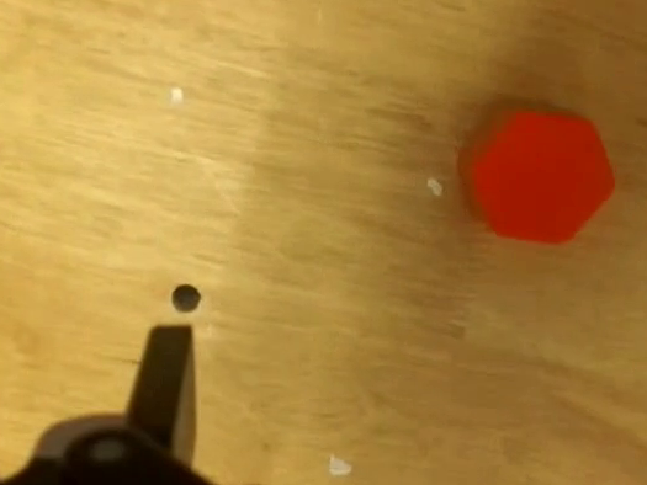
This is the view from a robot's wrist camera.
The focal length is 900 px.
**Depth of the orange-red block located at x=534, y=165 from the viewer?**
0.246 m.

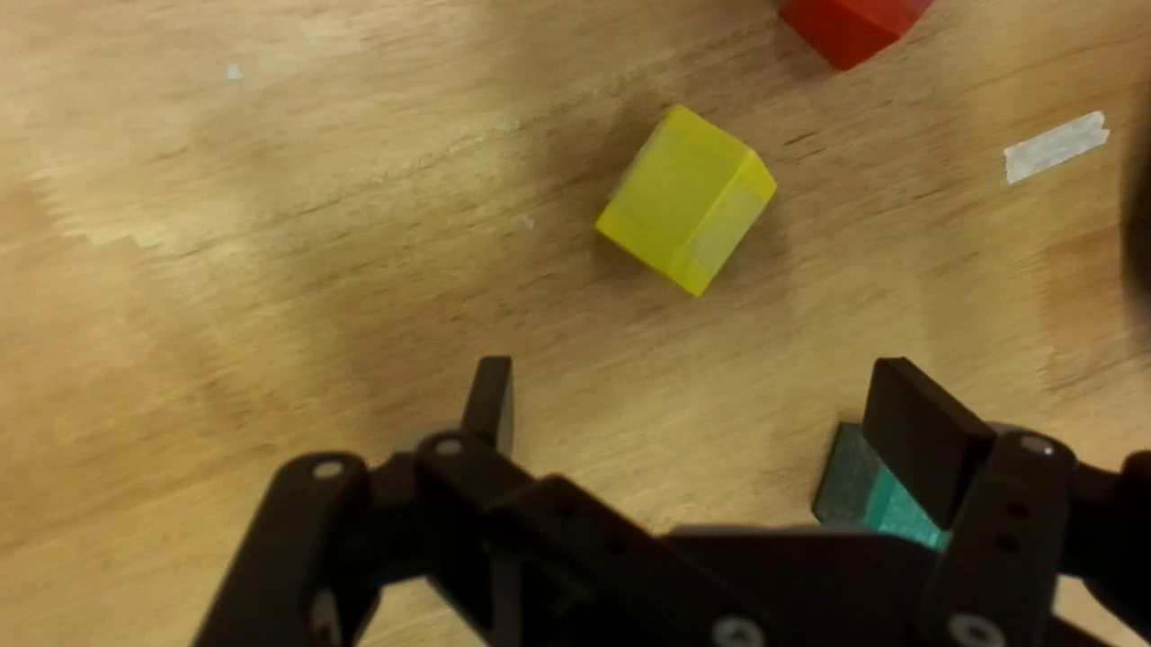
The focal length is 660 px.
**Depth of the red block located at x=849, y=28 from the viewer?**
0.182 m.

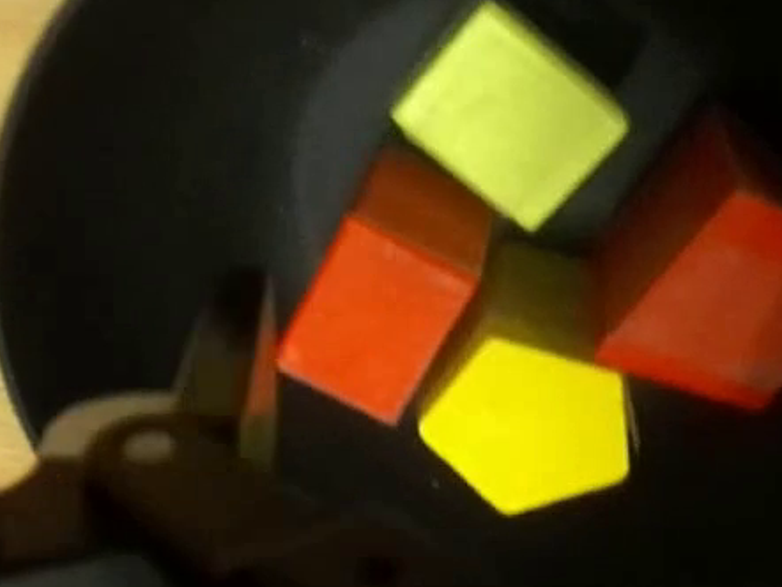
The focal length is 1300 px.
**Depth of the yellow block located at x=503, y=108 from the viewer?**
0.228 m.

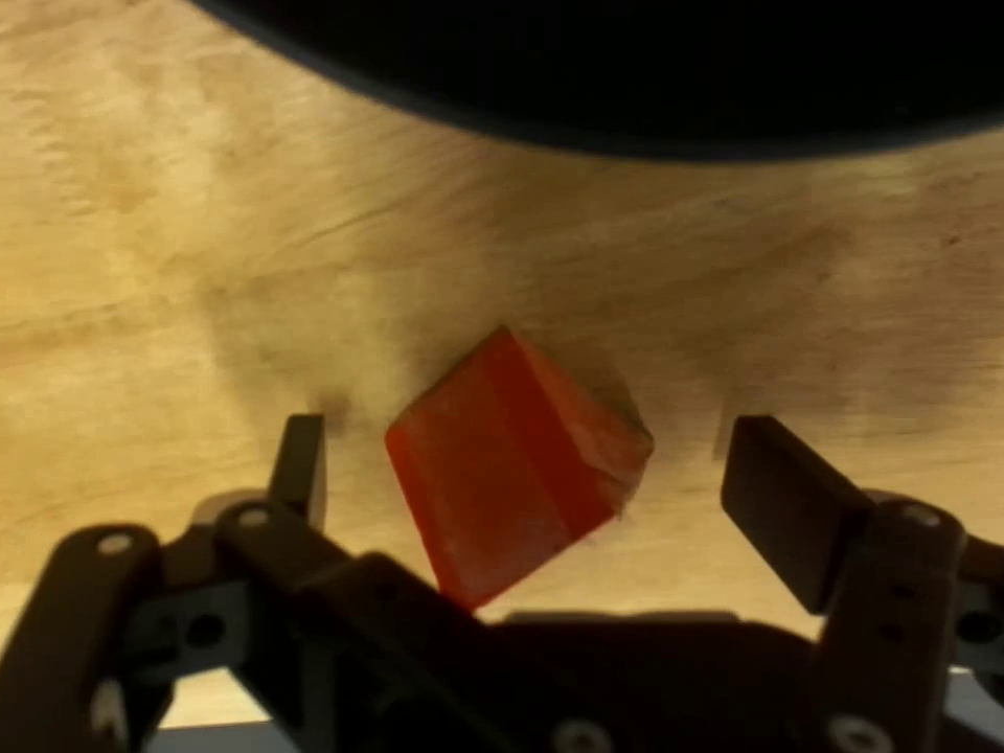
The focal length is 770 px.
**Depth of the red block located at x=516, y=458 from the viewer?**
0.142 m.

